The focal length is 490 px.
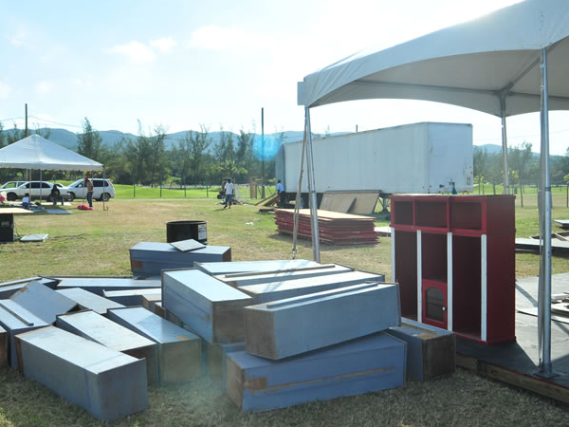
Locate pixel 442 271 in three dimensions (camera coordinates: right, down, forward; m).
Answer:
(1.69, 0.63, 5.41)

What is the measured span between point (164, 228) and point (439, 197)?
12.3 meters

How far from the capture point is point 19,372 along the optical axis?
13.0ft

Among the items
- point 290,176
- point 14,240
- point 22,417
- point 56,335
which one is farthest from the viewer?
point 290,176

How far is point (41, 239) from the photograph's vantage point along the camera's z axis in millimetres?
12447

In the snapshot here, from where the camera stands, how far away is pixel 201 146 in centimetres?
7308

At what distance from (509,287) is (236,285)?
2.56 metres

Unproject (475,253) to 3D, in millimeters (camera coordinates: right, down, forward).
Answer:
(1989, 420, 5275)

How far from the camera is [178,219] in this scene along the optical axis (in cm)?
1901

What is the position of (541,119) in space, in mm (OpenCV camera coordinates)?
(1949, -722, 3879)

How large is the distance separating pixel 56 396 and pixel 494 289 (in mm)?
3843

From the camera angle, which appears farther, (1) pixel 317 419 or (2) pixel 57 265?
(2) pixel 57 265

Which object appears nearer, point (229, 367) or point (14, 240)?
point (229, 367)

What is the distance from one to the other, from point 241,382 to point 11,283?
14.2 feet

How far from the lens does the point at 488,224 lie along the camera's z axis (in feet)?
14.9

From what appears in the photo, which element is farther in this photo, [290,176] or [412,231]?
[290,176]

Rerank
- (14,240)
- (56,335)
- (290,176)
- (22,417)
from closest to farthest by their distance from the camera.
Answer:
(22,417)
(56,335)
(14,240)
(290,176)

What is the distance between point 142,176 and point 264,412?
6402cm

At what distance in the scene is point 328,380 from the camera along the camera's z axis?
3.52 m

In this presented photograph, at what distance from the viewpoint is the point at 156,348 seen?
378 cm

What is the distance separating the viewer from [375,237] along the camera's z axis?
1331 centimetres

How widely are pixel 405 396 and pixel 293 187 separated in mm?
23472

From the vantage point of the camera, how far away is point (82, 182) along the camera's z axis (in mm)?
33621
